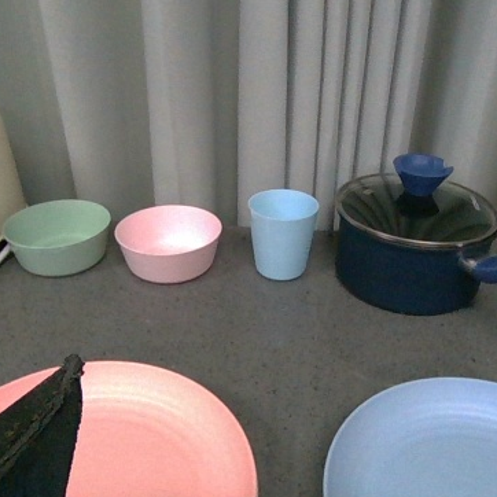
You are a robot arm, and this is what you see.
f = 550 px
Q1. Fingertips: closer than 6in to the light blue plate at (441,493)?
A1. No.

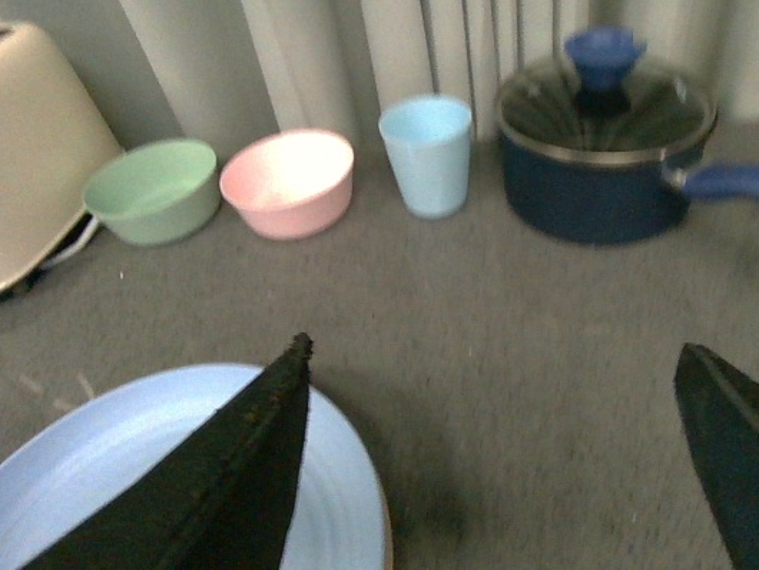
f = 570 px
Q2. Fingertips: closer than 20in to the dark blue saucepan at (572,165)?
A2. Yes.

